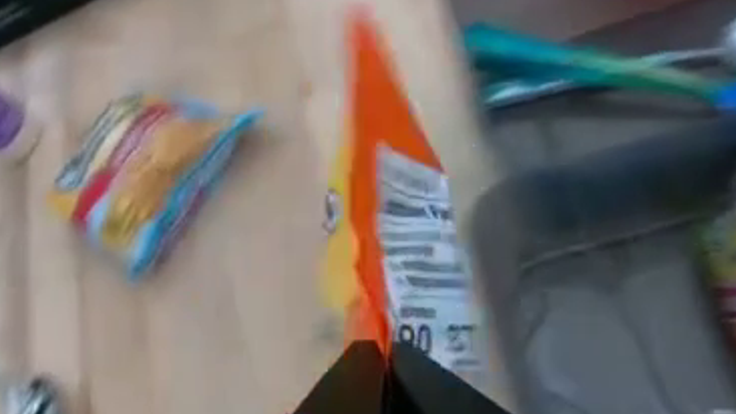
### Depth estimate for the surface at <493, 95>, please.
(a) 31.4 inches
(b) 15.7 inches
b

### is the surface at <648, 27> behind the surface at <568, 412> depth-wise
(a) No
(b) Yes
b

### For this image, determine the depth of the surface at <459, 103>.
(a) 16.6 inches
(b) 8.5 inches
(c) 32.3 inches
a

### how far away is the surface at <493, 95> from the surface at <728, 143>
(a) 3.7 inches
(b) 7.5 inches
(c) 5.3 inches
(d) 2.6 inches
c

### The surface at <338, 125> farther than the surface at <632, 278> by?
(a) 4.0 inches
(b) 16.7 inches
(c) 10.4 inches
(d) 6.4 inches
a

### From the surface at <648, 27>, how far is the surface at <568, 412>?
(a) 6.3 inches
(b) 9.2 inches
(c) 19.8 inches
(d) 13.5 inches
b

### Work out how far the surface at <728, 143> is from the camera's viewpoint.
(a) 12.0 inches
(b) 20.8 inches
a

